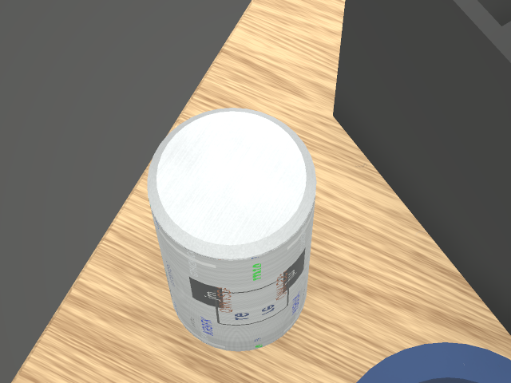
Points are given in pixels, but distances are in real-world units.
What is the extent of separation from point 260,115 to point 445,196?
112 mm

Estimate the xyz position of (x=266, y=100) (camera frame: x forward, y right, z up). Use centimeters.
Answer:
(57.3, 0.6, 4.8)

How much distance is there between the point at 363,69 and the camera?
19.68 inches

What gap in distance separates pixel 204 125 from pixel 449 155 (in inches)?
4.44

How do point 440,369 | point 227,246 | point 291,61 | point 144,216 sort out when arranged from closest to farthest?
point 227,246 < point 440,369 < point 144,216 < point 291,61

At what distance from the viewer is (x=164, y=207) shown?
16.21 inches

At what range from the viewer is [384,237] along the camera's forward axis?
1.765 ft

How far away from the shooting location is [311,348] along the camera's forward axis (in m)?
0.51

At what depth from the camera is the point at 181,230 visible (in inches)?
16.05

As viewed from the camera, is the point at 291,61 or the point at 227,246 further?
the point at 291,61

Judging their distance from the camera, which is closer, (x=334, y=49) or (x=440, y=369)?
(x=440, y=369)

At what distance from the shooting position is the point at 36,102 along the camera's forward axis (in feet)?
4.79

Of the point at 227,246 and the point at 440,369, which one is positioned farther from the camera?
the point at 440,369

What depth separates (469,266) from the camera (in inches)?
20.26

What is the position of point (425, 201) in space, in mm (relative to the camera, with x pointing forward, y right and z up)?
(519, 82, -5)

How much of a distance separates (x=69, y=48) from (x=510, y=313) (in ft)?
3.60

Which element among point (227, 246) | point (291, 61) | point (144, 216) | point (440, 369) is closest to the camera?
point (227, 246)

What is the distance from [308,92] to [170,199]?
18.2 centimetres

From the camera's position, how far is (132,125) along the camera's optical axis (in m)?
1.44

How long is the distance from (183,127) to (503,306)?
7.14 inches

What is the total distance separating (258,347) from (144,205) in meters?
0.10

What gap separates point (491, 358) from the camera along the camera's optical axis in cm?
48.5

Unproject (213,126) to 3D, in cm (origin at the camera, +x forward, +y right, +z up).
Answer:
(42.7, -1.7, 2.6)
